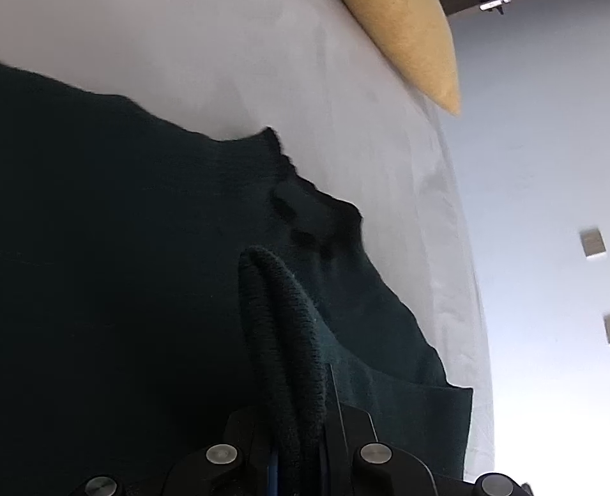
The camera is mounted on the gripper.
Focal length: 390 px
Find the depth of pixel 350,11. Estimated at 57.9 cm.
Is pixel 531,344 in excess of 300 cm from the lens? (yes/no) no
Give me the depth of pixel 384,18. Roughly 54.9 cm.
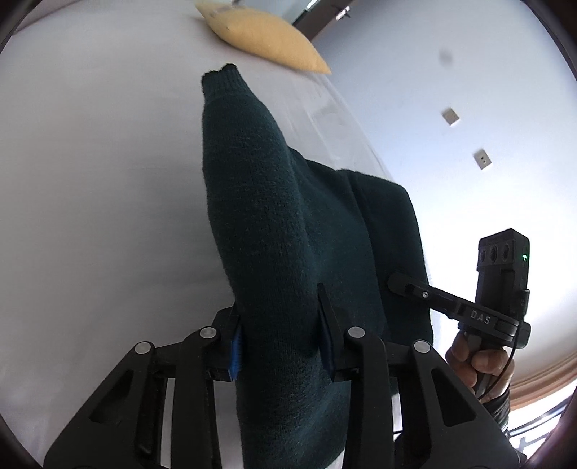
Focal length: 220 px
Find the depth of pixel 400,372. Estimated at 6.8 cm.
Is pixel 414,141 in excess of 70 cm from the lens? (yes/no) yes
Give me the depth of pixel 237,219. Roughly 9.1 cm.
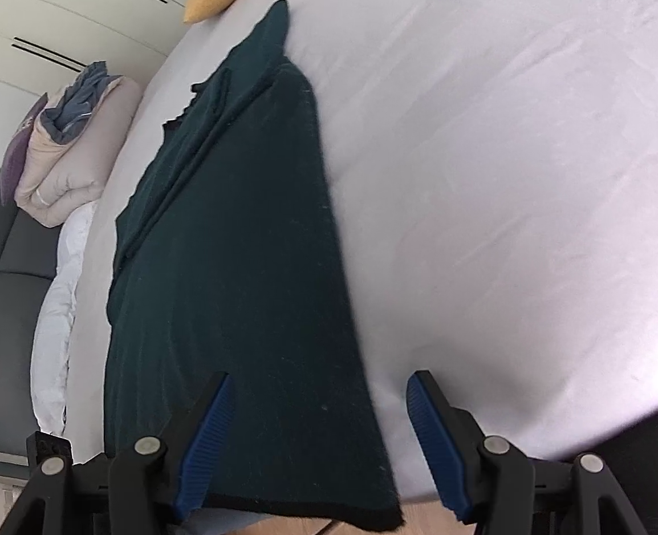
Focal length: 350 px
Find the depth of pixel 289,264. Estimated at 19.2 cm.
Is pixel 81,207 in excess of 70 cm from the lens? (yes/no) yes
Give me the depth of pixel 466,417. Roughly 8.8 cm.
